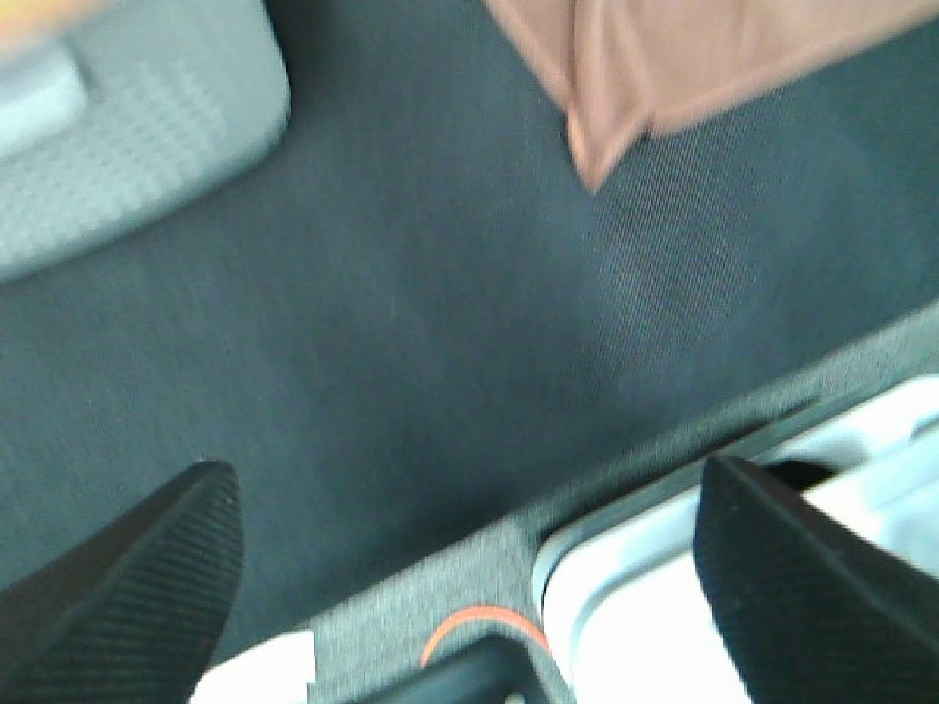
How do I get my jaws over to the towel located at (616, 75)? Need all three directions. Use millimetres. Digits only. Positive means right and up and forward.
[+80, +58, +282]
